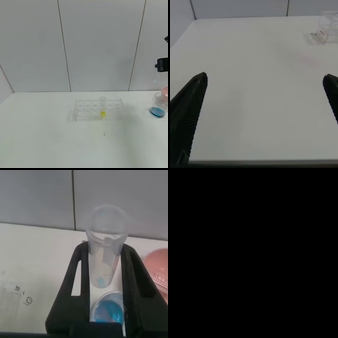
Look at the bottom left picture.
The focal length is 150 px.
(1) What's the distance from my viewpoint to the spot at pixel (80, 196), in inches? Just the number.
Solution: 12.0
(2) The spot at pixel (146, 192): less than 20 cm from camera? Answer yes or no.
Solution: No
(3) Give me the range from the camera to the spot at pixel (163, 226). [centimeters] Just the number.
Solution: 35.8
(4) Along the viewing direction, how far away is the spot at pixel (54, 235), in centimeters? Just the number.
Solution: 40.9
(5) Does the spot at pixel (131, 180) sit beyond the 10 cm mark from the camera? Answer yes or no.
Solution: Yes
